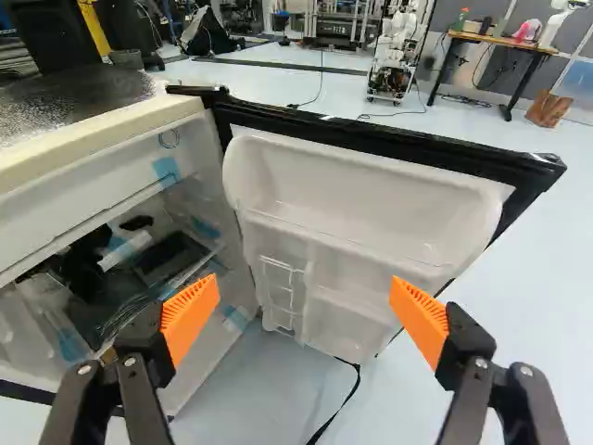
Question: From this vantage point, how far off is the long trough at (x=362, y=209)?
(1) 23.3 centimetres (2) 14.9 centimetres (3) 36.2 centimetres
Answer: 3

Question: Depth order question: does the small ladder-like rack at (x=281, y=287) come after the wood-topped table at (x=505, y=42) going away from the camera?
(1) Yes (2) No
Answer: 2

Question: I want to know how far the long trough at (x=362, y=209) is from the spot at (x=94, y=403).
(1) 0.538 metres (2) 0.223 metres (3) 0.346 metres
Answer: 3

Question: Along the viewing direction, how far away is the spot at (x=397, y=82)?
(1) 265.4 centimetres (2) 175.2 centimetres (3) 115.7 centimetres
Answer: 1

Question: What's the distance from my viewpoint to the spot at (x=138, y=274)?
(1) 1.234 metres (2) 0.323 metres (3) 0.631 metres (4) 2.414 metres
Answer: 3

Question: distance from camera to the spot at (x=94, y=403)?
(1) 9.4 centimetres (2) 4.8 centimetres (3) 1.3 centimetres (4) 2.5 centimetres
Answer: 1

